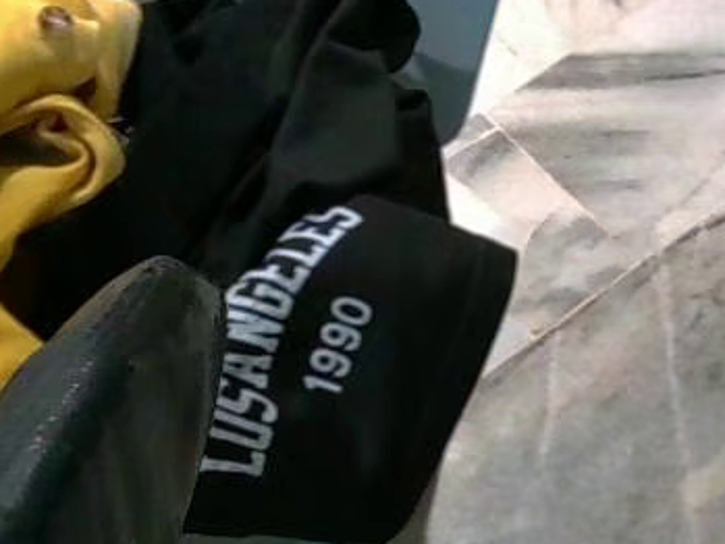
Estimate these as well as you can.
Query: Estimate the distance that separates the surface at 84,341 and the surface at 352,368. Tell me briefly.
Result: Straight line: 25.3cm.
Query: Please identify which of the surface at 636,528 and the surface at 352,368 is nearest the camera. Tell me briefly.
Result: Closer: the surface at 352,368
Query: Give me the direct distance from the surface at 636,528 to the surface at 285,295. Tell me briefly.
Result: I'd say 66.2cm.
Query: Figure out whether the surface at 84,341 or the surface at 578,287 is nearer the camera. Tell me briefly.
Result: Going with the surface at 84,341.
